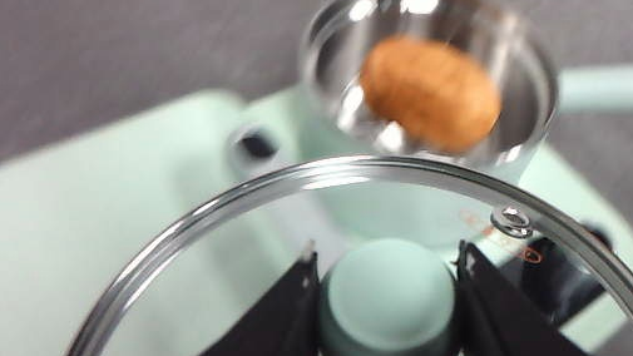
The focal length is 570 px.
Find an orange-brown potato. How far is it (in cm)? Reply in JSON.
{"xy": [423, 85], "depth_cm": 33.0}
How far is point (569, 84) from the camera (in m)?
0.38
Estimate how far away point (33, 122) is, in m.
0.44
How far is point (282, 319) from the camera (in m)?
0.09
